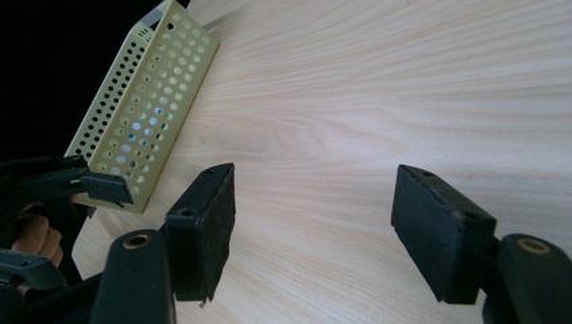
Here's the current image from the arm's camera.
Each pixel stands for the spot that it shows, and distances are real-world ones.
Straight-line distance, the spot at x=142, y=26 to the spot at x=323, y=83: 400 mm.
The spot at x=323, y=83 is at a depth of 233 mm.
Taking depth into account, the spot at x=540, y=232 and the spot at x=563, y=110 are 53 mm apart.
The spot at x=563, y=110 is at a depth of 121 mm.
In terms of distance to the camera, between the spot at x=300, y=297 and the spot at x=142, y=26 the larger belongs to the spot at x=142, y=26.
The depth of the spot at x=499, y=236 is 120 mm.
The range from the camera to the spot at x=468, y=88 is 151 mm.
